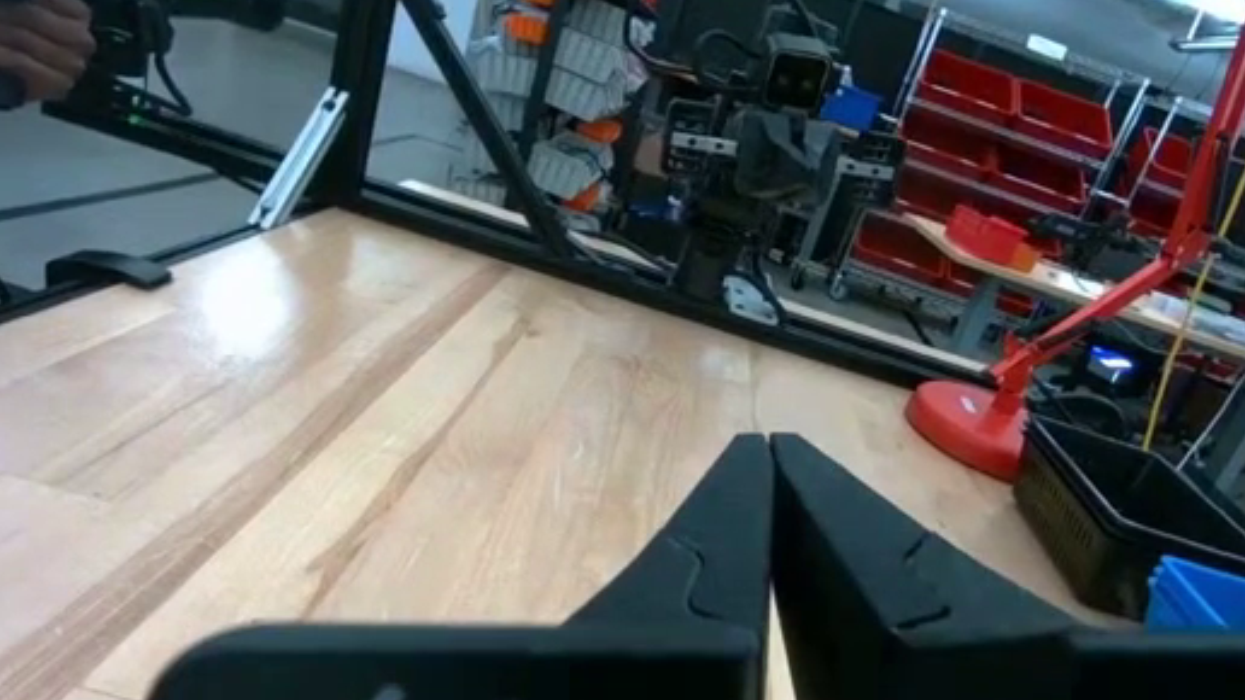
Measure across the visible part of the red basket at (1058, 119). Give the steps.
Physical size ≈ 43.6 cm
Edge pixels: (1019, 105), (1111, 136)
Apparent size = sqrt((1111 - 1019)^2 + (136 - 105)^2) = 97 px
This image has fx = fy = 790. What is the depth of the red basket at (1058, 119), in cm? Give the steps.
Depth = focal length * physical size / apparent size = 790 * 43.6 / 97 = 355.1 cm
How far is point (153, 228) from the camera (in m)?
0.623
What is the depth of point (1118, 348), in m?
3.470
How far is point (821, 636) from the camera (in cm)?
7.6
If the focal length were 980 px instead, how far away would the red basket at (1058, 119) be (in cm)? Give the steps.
Depth = focal length * physical size / apparent size = 980 * 43.6 / 97 = 440.5 cm
